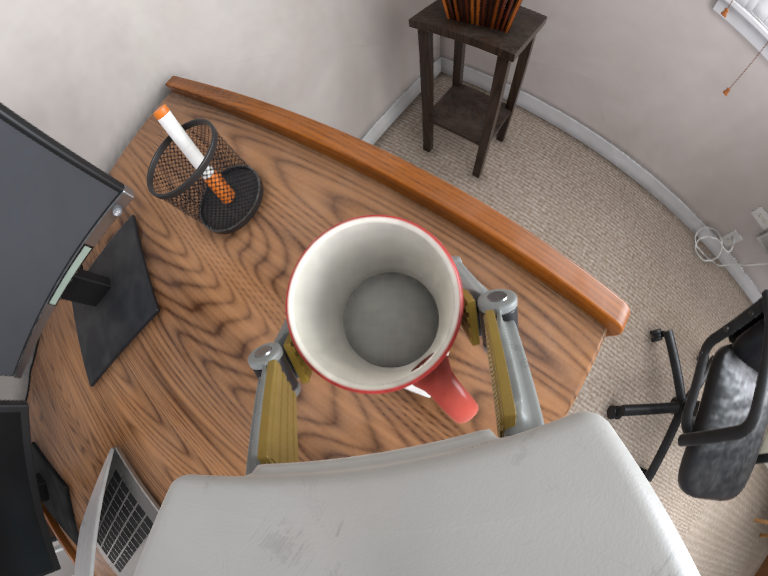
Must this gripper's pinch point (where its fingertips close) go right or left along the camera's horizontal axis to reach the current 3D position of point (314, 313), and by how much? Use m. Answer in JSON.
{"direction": "left", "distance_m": 0.036}

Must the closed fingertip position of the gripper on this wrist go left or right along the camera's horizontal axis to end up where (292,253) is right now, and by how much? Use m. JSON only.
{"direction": "left", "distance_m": 0.085}

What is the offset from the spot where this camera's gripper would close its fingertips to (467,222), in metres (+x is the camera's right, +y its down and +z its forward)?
(0.072, -0.065, 0.078)

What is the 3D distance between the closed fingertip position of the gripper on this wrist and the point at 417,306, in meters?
0.052

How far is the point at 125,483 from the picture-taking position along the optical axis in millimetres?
245

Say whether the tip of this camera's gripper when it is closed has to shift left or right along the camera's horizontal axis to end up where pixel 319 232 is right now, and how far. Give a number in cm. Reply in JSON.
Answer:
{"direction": "left", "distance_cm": 5.9}

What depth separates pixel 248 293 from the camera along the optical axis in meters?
0.281

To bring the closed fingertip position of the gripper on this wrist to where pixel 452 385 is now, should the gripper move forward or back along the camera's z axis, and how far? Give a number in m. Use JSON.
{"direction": "back", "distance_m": 0.043}

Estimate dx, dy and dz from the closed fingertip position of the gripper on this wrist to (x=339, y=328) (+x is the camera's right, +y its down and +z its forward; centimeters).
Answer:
(-2.8, 1.8, 3.6)

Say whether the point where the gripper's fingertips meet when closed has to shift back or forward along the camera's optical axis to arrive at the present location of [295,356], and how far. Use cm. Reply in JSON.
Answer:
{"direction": "back", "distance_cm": 3.7}

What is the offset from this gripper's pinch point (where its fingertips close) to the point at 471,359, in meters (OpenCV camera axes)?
(0.074, 0.049, 0.072)

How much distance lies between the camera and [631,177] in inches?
39.73

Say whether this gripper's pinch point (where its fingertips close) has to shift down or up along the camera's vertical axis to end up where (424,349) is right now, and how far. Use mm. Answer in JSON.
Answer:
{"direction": "down", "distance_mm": 33}

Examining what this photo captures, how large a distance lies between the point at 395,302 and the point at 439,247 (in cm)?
9.4

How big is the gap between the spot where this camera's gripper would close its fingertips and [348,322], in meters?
0.057

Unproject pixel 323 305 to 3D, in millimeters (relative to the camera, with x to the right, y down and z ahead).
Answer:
(-35, 10, 178)

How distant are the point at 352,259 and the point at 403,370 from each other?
70mm

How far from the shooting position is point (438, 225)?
27.1 centimetres

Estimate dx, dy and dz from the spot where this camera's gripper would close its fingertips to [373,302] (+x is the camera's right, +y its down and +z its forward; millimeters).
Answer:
(-6, 1, 50)

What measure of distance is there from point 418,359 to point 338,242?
100mm
